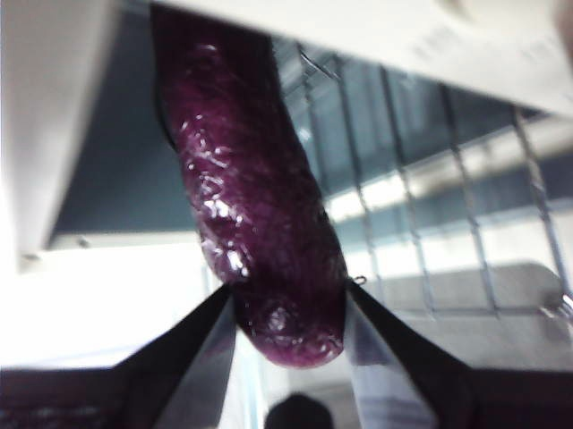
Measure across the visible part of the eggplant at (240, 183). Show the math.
True size ≈ 3.5 cm
Endpoints: (190, 201), (307, 161)
Apparent size = sqrt((307 - 190)^2 + (201 - 161)^2) = 124 px
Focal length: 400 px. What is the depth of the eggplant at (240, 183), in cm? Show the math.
Depth = focal length * true size / apparent size = 400 * 3.5 / 124 = 11.3 cm
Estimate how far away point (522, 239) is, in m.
0.190
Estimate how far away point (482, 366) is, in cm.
20.6
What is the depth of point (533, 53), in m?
0.061
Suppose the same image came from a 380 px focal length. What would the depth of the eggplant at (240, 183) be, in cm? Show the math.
Depth = focal length * true size / apparent size = 380 * 3.5 / 124 = 10.7 cm
